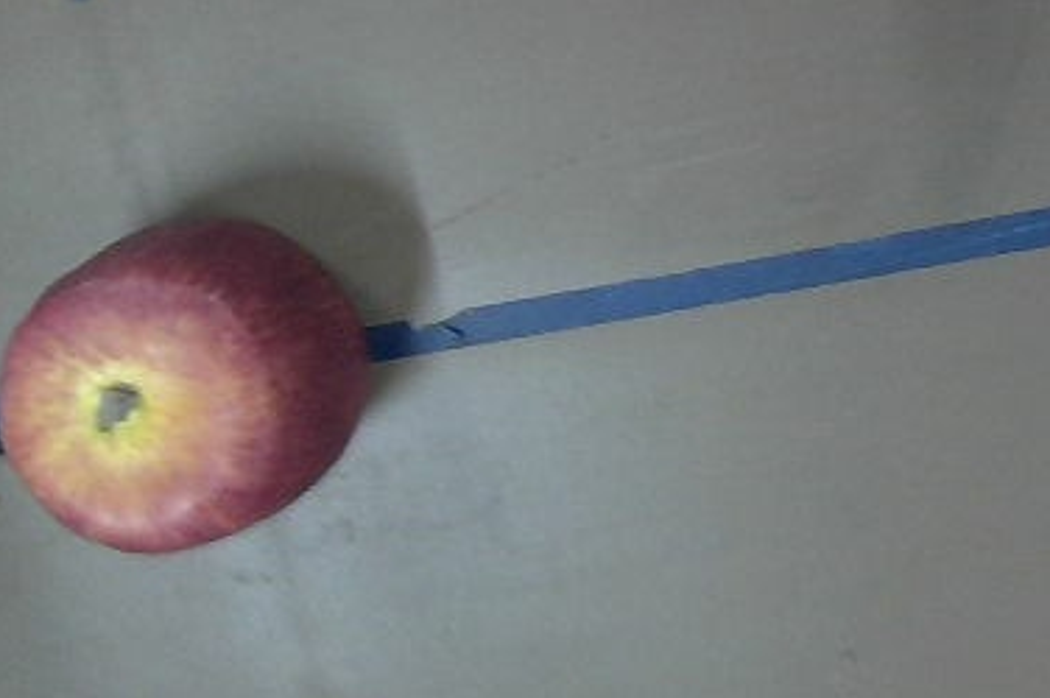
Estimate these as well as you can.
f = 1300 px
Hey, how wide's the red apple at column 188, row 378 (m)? 0.082 metres.
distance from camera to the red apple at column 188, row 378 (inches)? 11.2 inches.
